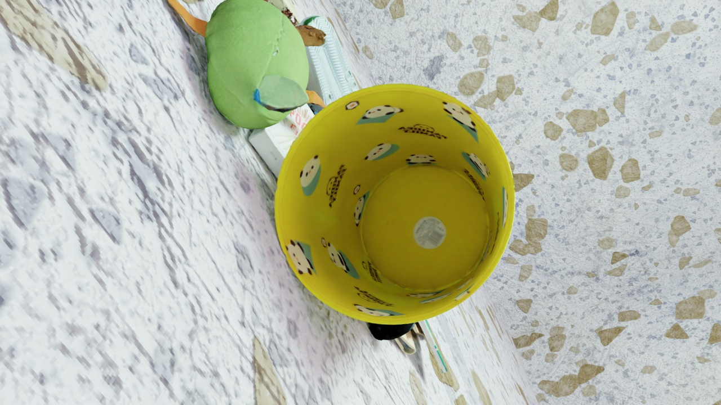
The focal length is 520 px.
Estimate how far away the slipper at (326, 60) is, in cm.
89.1
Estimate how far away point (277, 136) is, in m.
0.623
